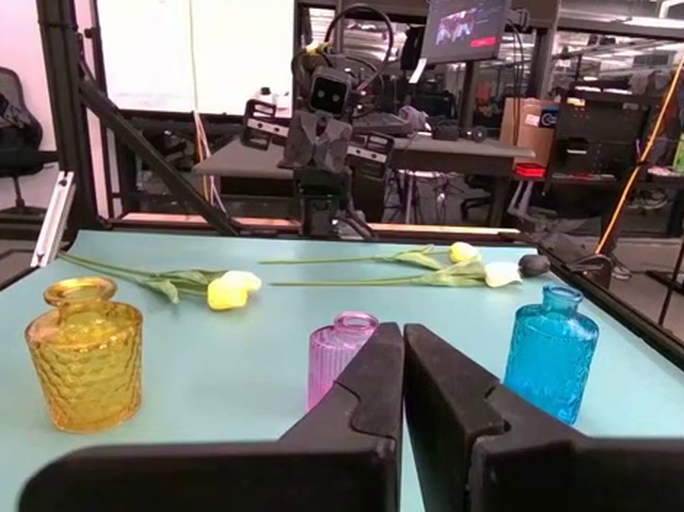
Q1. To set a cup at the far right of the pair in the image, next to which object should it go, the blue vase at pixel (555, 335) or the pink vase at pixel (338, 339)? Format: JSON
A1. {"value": "the blue vase"}

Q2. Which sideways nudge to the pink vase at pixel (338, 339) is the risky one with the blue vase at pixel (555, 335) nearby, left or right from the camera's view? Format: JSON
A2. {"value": "right"}

